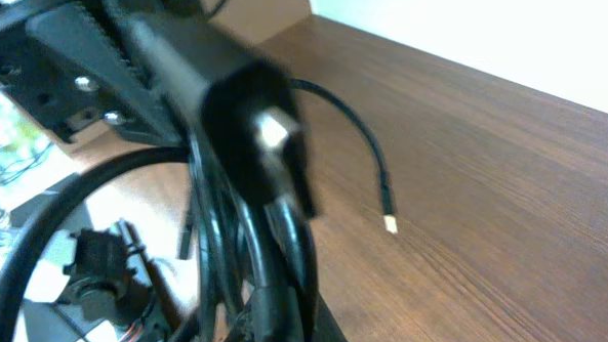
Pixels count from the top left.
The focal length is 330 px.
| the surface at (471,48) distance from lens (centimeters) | 69.9 |
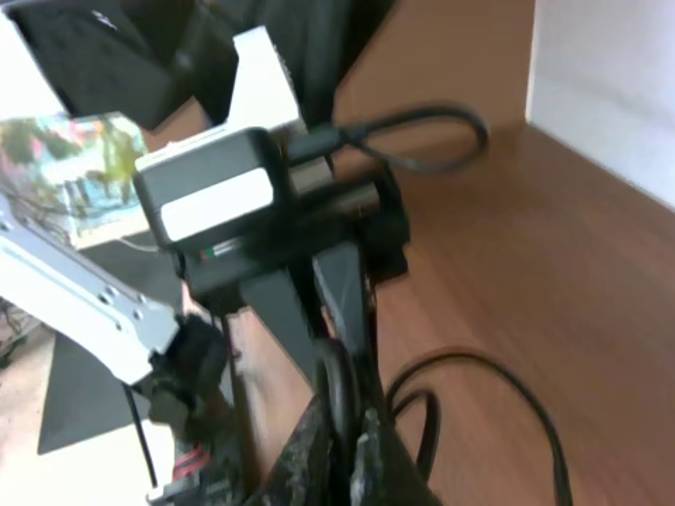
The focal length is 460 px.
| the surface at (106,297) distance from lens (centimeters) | 40.3 |
